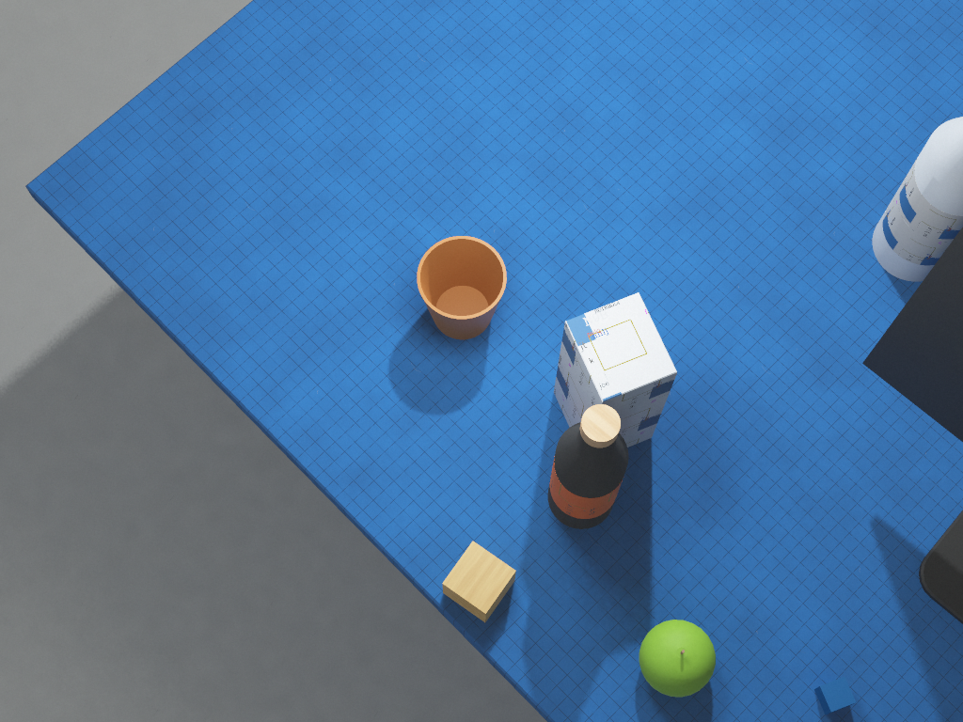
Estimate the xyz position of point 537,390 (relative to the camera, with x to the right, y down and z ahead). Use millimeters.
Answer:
(52, 27, 1427)

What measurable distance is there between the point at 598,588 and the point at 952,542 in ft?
1.040

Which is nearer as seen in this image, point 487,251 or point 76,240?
point 487,251

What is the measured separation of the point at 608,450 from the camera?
1.204 metres

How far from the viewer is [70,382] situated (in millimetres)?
2151

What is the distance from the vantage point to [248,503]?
2.096 m

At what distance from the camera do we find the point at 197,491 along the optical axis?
2.101 metres

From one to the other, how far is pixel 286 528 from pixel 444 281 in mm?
749

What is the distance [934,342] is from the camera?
1185 mm

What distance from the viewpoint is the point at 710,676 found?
1305 mm

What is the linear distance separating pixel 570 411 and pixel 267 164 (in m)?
0.391

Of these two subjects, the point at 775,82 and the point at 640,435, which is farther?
the point at 775,82

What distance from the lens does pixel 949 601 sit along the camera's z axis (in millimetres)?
1355

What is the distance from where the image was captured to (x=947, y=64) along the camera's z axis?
5.055 feet

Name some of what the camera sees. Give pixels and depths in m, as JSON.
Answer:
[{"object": "box", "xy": [615, 367], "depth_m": 1.235}, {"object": "block", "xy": [479, 581], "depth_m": 1.322}]

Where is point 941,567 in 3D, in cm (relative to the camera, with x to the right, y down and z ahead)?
(40.7, 18.2, 136.5)

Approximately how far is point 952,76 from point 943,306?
0.488 metres

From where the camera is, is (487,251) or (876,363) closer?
(876,363)
